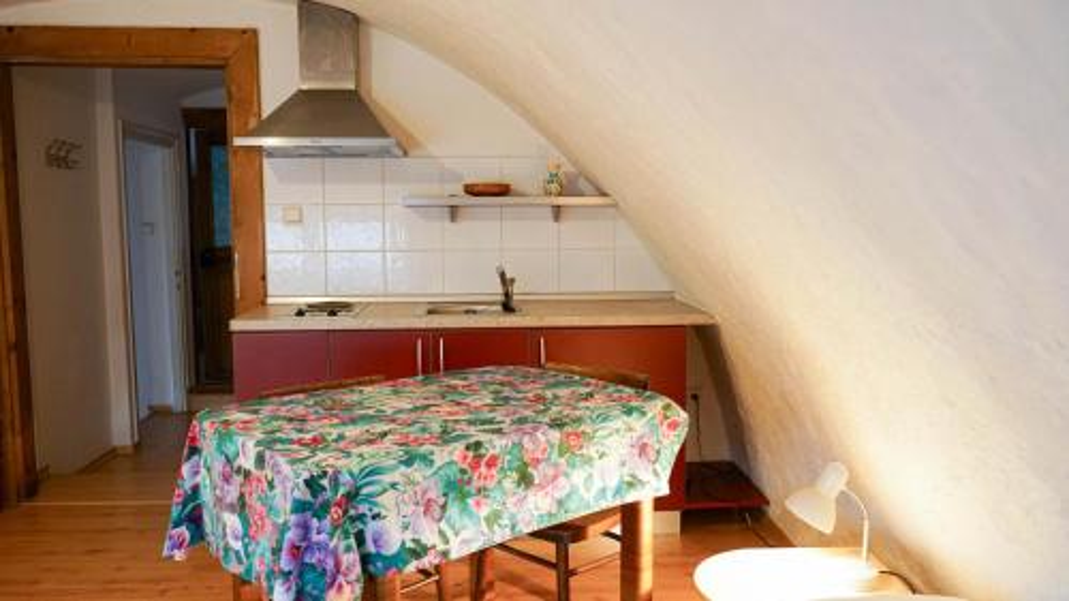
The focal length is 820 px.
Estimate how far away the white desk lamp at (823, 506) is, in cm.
190.6
